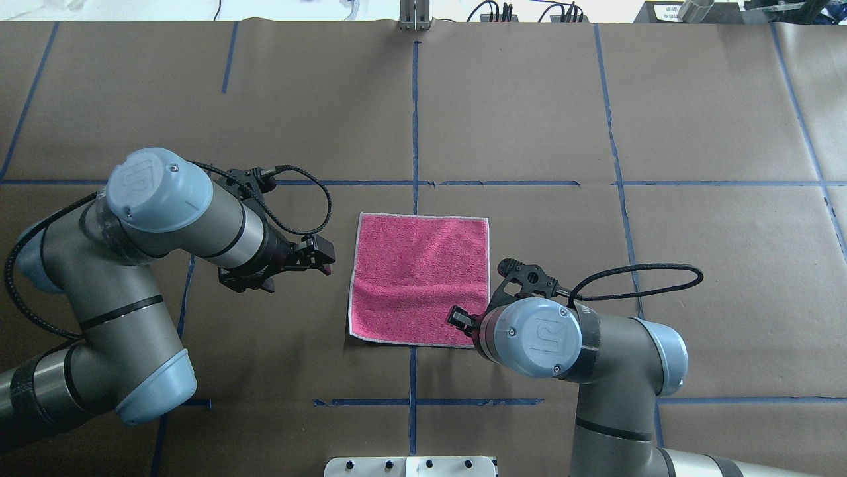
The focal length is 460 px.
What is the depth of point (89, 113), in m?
0.941
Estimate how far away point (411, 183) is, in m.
0.897
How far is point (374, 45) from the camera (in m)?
1.018
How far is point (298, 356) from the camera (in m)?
0.784
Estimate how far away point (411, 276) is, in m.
0.825
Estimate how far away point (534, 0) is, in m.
1.205
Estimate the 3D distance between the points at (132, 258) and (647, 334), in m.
0.513
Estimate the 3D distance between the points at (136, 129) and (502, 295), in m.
0.814
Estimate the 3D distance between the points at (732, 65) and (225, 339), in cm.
116.0
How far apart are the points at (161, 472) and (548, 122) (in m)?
0.918
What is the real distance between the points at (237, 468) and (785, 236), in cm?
103.7
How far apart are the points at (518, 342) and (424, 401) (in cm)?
37.3
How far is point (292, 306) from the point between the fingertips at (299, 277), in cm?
13.1
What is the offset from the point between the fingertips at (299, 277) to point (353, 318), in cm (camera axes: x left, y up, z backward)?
-6.8, -7.9, -9.1
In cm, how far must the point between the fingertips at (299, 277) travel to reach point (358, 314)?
14.3
